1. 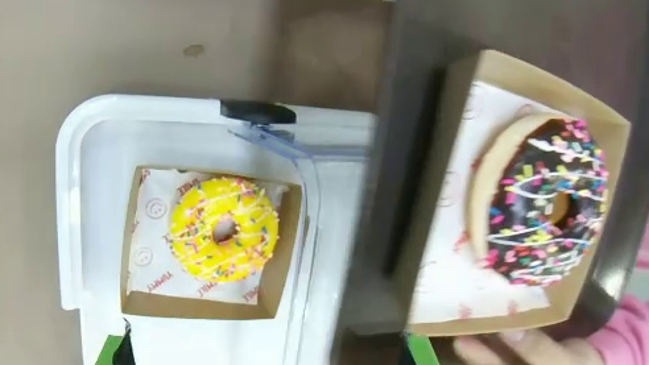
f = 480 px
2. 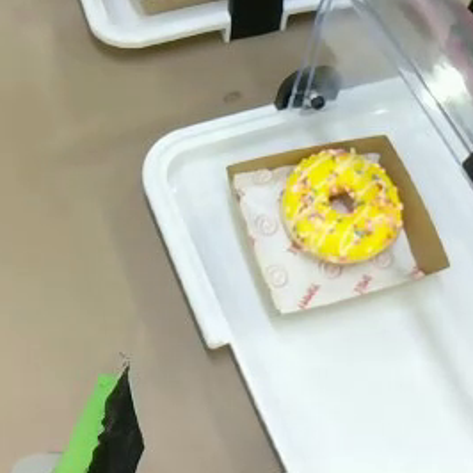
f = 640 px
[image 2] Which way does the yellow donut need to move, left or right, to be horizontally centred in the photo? left
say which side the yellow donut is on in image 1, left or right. left
